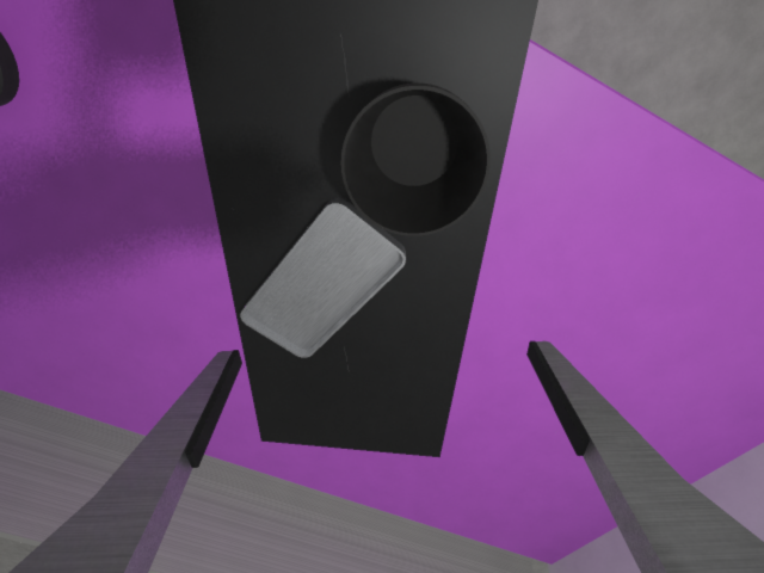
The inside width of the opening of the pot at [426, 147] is 4.3 inches.
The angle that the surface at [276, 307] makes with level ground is 0 deg.
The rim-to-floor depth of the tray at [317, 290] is 0.5 inches.
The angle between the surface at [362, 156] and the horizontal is 76 deg.
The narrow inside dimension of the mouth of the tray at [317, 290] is 3.9 inches.
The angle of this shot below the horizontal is 57 deg.
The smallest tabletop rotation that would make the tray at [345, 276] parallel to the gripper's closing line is 49 deg.
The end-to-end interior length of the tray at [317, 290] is 7.9 inches.
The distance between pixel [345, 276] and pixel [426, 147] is 6.6 inches.
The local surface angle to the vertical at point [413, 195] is 17 deg.
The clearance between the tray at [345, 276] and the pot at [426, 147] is 1.5 inches.
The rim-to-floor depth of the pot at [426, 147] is 3.3 inches.
